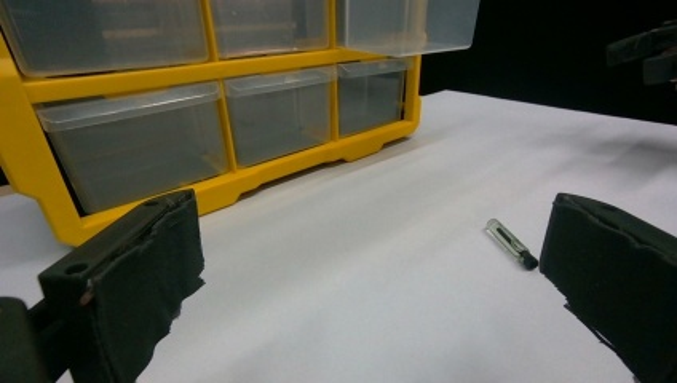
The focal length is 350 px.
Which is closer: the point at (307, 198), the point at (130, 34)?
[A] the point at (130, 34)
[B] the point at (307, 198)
A
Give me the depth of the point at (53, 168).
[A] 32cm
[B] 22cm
B
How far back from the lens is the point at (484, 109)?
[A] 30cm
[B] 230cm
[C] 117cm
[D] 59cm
D
